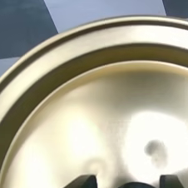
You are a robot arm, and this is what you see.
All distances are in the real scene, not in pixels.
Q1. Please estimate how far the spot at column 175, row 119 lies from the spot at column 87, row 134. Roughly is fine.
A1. About 4 centimetres.

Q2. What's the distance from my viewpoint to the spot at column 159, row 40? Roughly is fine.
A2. Roughly 15 centimetres.

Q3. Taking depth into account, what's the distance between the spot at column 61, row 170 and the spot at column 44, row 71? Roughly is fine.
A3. Close to 5 centimetres.

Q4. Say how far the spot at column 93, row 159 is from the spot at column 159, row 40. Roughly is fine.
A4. It comes to 6 centimetres.

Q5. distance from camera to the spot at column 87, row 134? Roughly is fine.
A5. It's roughly 16 centimetres from the lens.

